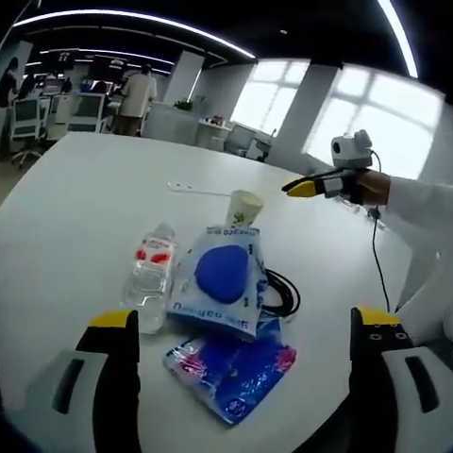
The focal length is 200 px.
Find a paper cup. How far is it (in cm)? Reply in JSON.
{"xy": [243, 208], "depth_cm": 40.0}
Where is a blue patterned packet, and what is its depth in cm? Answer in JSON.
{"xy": [231, 366], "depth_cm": 16.4}
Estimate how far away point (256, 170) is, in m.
1.091
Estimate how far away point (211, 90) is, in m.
5.042
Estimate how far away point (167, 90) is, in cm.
432.1
